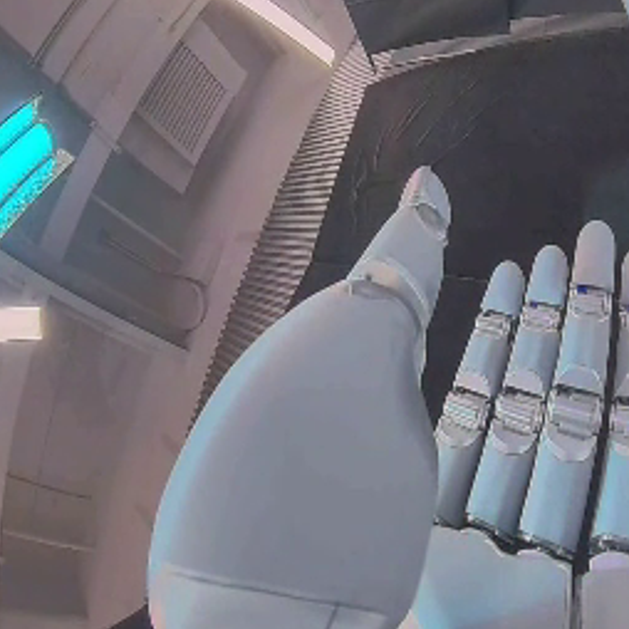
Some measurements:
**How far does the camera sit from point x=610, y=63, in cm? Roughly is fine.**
62 centimetres

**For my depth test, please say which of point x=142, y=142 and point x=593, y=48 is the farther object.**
point x=142, y=142

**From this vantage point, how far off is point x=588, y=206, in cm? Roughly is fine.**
59 centimetres

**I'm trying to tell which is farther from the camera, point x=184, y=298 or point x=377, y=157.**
point x=184, y=298

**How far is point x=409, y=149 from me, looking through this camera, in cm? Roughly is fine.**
111 centimetres

